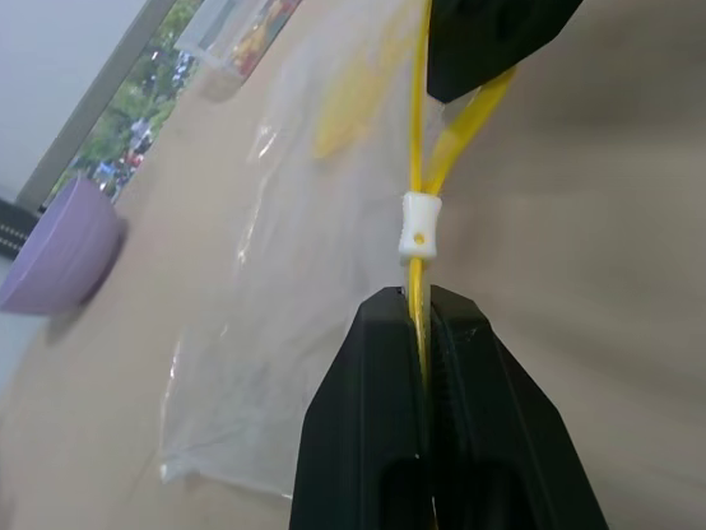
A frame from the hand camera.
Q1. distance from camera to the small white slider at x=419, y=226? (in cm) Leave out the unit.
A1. 10.3

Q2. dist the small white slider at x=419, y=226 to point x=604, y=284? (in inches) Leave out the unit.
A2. 1.5

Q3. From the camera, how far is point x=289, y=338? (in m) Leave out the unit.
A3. 0.158

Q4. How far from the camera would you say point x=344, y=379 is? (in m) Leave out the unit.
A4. 0.070

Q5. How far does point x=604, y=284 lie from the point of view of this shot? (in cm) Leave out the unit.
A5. 9.5

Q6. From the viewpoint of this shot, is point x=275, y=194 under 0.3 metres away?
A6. Yep

